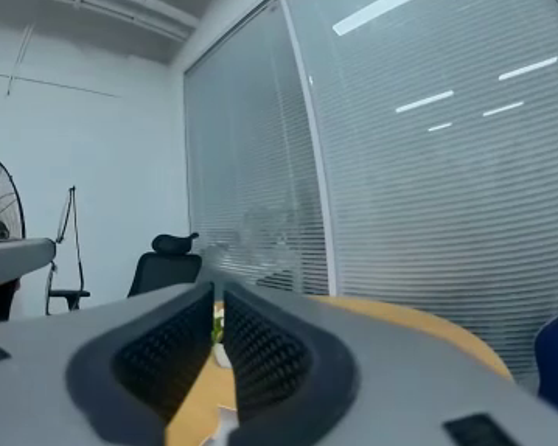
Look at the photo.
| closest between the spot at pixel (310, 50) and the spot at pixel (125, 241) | The spot at pixel (310, 50) |
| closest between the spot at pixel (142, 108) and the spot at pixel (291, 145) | The spot at pixel (291, 145) |
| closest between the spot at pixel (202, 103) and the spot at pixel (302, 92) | The spot at pixel (302, 92) |
